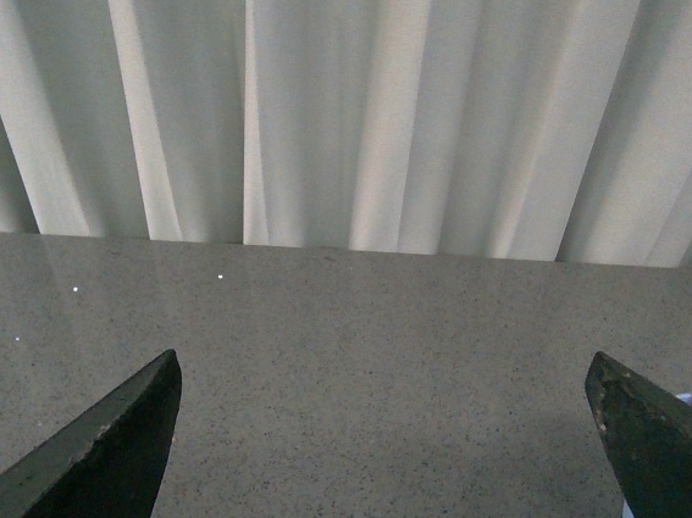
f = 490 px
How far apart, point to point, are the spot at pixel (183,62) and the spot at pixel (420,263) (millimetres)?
The direct distance between the spot at pixel (183,62) and the spot at pixel (420,263) works out to 381 mm.
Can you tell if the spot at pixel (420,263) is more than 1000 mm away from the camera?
No.
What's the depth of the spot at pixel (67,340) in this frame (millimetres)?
Relative to the camera, the spot at pixel (67,340) sits at a depth of 495 mm.
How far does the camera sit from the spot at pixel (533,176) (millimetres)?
The camera sees the spot at pixel (533,176) at a depth of 595 mm.
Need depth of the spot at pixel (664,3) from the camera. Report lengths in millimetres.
The distance from the camera to the spot at pixel (664,3) comes out to 510 mm.
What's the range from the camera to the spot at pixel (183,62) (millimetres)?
The distance from the camera to the spot at pixel (183,62) is 553 mm.
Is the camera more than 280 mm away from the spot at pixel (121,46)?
Yes.
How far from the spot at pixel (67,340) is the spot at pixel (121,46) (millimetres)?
The vector from the spot at pixel (121,46) to the spot at pixel (67,340) has a length of 318 mm.
